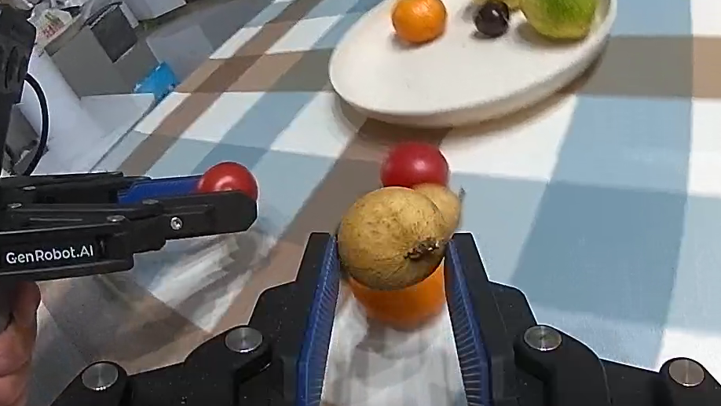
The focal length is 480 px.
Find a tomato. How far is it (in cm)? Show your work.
Pixel: (412, 163)
Edges: (383, 164), (447, 164)
Span in pixels = 447 - 383 = 64 px
Real span ≈ 3.1 cm
Depth = focal length × real span / span in pixels = 480 × 3.1 / 64 = 23.2 cm
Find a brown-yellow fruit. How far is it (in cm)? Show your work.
Pixel: (390, 241)
Edges: (337, 238), (445, 238)
Span in pixels = 445 - 337 = 108 px
Real span ≈ 2.8 cm
Depth = focal length × real span / span in pixels = 480 × 2.8 / 108 = 12.4 cm
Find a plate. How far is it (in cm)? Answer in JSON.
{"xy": [460, 78], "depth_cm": 30.9}
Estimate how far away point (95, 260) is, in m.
0.144
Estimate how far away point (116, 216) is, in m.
0.153
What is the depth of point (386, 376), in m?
0.171
